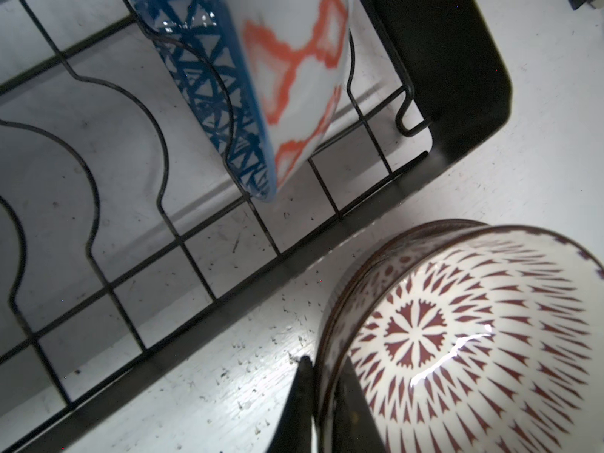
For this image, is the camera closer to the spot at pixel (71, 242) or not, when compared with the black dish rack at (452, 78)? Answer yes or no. no
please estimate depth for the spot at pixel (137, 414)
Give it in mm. about 148 millimeters
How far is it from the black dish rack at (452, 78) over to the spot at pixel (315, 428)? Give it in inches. about 5.4 inches
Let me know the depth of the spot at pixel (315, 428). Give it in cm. about 7.7 centimeters
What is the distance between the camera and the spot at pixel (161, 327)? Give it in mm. about 147 millimeters
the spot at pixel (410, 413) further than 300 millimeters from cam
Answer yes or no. no
